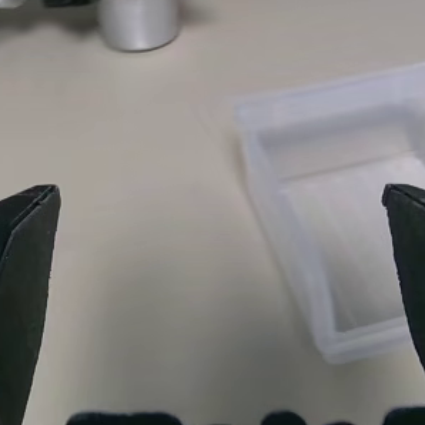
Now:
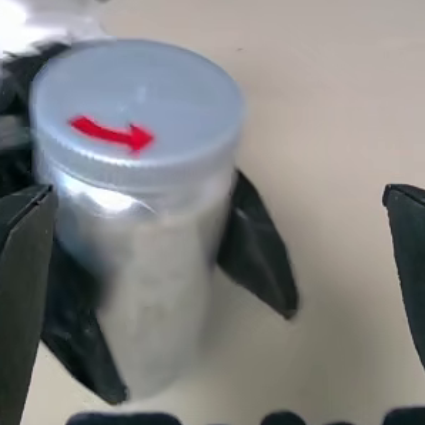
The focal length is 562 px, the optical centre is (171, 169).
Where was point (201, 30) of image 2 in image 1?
out of view
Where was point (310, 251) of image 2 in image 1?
[290, 27]
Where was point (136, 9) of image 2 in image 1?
out of view
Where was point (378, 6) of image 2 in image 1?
out of view
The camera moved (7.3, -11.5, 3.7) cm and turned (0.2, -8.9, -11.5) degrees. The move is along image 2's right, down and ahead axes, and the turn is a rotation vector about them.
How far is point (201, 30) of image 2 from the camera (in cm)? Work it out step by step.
Match in image 1: out of view, so can't triangulate
Depth by eye ≈ 52.2 cm
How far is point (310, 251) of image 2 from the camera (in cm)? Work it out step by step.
Match in image 1: (290, 27)
Lens distortion: small
With the camera's turn undone = (290, 27) rotated by (-0.2, 8.9, 11.5) degrees = (412, 59)
Parallax in y = 59 - 251 = -192 px
Pixels from centre = 59 - 169 = -110 px
Depth = (focal length × move down - pixels from centre × move ahead) / parallax = (562 × (-11.5) - (-110) × 3.7) / (-192) = (-6463 - (-407)) / (-192) = -6056 / (-192) = 31.5 cm
